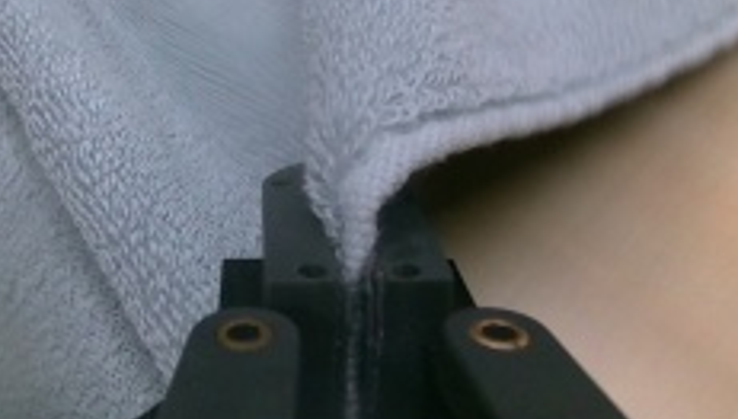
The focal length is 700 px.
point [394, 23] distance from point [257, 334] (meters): 0.07
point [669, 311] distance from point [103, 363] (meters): 0.11
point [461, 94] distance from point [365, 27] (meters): 0.02
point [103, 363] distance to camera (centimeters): 13
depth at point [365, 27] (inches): 5
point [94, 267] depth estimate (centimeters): 14
